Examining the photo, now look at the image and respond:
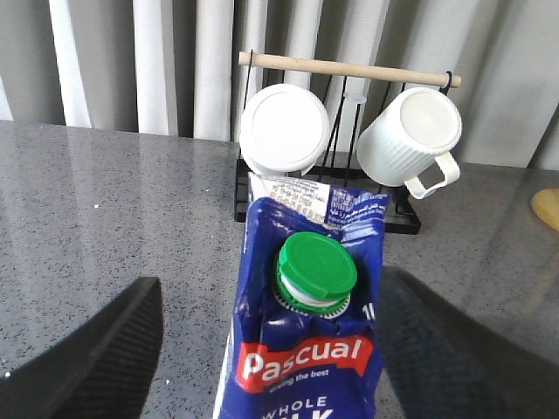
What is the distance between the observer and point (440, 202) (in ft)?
1.904

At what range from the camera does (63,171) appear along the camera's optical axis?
0.536m

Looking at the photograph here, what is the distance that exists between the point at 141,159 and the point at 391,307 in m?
0.533

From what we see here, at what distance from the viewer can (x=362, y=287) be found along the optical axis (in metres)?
0.162

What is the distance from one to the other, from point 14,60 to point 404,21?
21.31 inches

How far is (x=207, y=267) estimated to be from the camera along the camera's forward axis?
42.2 cm

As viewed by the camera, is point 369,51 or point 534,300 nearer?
point 534,300

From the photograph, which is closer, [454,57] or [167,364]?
[167,364]

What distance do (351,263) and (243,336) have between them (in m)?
0.048

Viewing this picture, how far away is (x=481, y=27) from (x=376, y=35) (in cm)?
16.0

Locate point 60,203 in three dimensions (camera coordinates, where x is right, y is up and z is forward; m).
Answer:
(-0.245, -0.015, 0.482)

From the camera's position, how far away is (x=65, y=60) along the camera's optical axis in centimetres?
58.8

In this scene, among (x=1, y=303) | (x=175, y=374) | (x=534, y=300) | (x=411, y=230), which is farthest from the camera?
(x=411, y=230)

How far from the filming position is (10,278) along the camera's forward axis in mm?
383

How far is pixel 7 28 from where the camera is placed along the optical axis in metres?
0.571

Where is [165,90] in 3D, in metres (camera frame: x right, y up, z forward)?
(-0.161, 0.141, 0.604)

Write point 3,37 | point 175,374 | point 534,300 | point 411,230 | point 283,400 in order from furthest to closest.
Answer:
point 3,37 → point 411,230 → point 534,300 → point 175,374 → point 283,400

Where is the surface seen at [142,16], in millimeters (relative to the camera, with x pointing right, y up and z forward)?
(-173, 220, 545)

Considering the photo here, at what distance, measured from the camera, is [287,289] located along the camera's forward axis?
0.499ft

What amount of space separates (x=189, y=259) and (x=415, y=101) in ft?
0.896

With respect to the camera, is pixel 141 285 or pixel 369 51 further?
pixel 369 51

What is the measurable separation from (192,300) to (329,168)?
0.291 m

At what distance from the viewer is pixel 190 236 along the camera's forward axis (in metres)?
0.459
